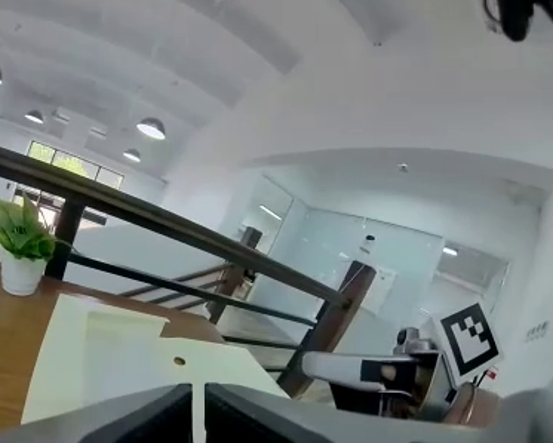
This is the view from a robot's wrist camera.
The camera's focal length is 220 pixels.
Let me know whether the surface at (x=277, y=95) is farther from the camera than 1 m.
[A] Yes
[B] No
A

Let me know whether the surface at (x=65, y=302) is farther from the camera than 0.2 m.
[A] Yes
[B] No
A

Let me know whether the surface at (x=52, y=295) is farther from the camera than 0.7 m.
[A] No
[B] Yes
A

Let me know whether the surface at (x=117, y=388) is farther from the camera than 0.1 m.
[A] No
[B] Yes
B

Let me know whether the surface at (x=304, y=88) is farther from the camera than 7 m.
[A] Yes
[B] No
B

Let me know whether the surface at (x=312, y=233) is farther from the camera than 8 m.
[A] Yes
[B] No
B

